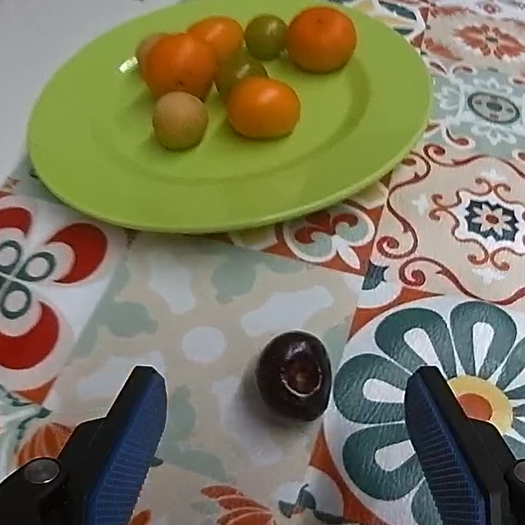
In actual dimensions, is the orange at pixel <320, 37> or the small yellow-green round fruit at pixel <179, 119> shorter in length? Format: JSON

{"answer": "small yellow-green round fruit"}

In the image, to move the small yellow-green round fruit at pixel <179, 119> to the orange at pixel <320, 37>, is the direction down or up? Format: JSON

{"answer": "up"}

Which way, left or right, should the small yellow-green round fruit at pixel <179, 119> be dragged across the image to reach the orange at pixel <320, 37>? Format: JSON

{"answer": "right"}

